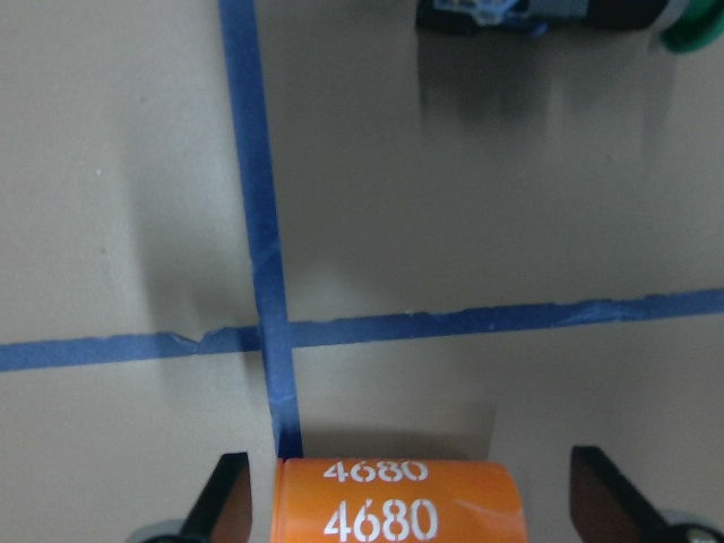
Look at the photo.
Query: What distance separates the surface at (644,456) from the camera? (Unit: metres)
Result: 0.210 metres.
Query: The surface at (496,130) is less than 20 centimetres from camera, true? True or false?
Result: True.
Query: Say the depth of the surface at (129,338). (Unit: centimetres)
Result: 17.6 centimetres.
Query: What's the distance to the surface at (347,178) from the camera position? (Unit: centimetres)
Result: 16.5 centimetres.
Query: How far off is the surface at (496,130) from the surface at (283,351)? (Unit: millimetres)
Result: 102 millimetres.
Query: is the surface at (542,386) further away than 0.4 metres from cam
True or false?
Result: False.
